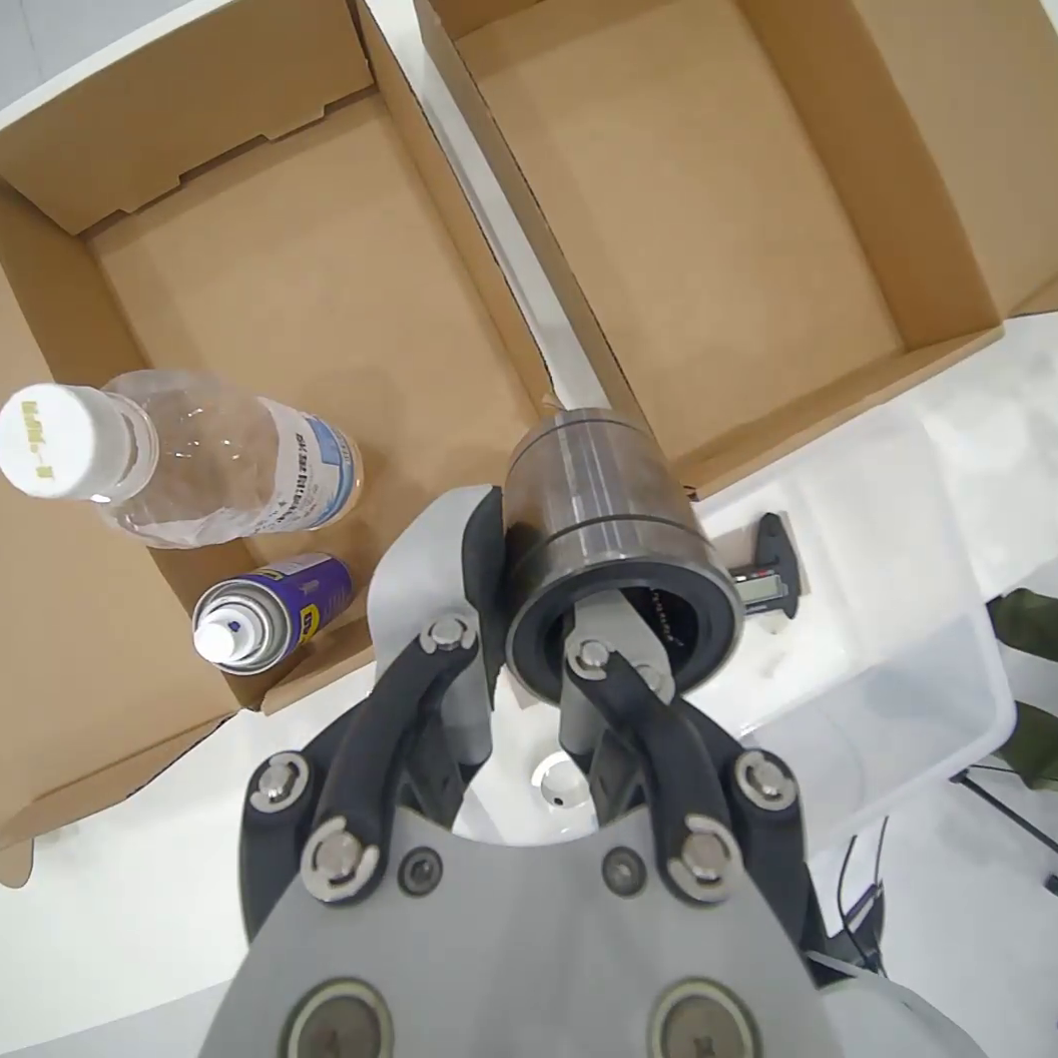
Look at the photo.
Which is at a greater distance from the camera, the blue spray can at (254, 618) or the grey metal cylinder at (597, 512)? The blue spray can.
